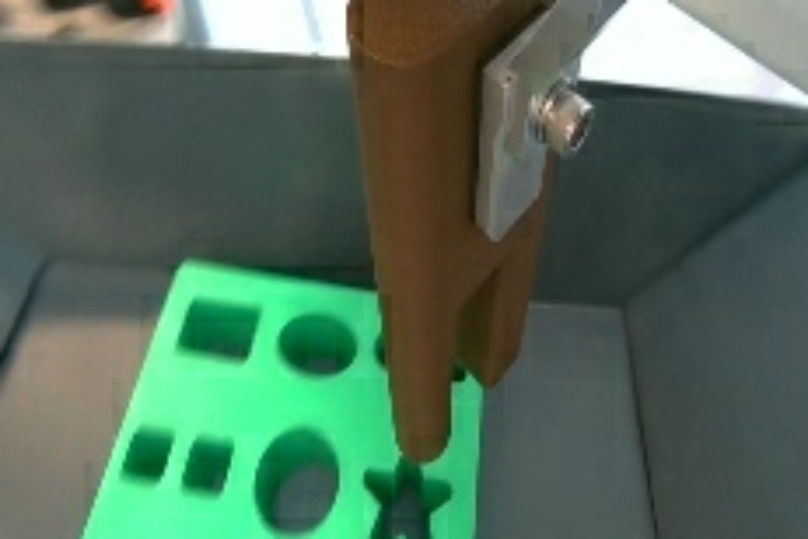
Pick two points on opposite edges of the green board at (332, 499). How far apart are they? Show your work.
Actual size ≈ 22.6 cm
Opposite edges: (104, 487), (474, 507)
Apparent size = √((474 - 104)² + (507 - 487)²) = 371 px
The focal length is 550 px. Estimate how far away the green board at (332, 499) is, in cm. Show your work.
Depth = focal length · actual size / apparent size = 550 · 22.6 / 371 = 33.5 cm
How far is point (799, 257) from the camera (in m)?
0.366
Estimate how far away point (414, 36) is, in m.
0.112
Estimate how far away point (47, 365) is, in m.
0.415
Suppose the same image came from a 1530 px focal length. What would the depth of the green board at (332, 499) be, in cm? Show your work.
Depth = focal length · actual size / apparent size = 1530 · 22.6 / 371 = 93.2 cm
